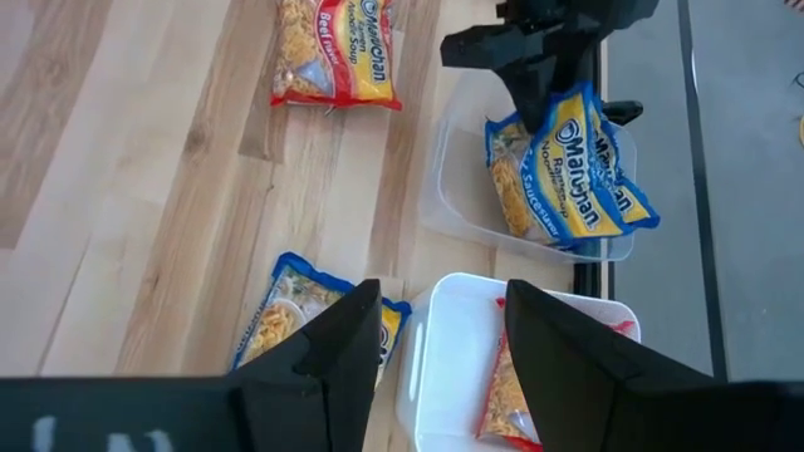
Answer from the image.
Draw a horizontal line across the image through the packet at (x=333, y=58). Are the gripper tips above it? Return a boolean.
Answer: false
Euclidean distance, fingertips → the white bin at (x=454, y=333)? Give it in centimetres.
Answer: 28.8 cm
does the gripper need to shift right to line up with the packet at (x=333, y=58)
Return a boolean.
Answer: false
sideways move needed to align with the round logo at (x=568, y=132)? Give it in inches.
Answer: right 5.3 in
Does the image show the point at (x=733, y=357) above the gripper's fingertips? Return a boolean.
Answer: false
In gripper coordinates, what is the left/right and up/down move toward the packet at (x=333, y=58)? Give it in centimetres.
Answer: left 7.7 cm, up 7.2 cm
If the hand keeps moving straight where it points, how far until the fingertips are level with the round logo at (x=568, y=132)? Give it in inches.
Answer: 10.7 in
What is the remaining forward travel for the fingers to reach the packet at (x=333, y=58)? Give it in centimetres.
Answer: 30.3 cm
